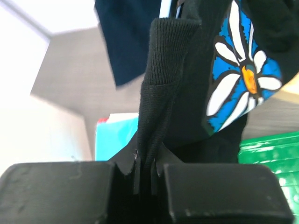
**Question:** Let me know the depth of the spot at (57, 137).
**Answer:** About 495 millimeters from the camera.

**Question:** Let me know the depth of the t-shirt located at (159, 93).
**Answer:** About 78 millimeters from the camera.

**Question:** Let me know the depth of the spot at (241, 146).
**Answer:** About 425 millimeters from the camera.

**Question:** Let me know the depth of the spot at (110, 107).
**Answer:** About 625 millimeters from the camera.

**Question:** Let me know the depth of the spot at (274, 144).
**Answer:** About 396 millimeters from the camera.

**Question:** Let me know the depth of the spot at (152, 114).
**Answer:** About 82 millimeters from the camera.

